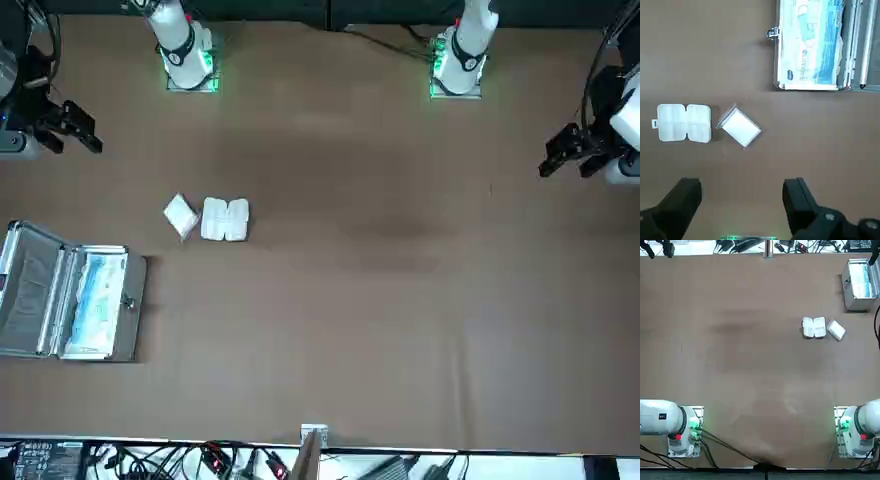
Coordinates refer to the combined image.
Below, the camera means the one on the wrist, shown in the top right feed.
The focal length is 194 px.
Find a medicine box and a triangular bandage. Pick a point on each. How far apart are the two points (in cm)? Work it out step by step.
Medicine box: at (699, 124), depth ≈ 56.5 cm
Triangular bandage: at (741, 128), depth ≈ 56.0 cm
Gap in the image plane ≈ 12.4 cm
Depth gap = 56.5 - 56.0 = 0.5 cm
Distance = sqrt(gap in the image plane^2 + depth gap^2) = sqrt(12.4^2 + 0.5^2) = 12.4 cm
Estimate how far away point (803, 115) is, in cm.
57.6
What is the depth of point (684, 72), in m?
0.551
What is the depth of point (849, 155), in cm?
60.3
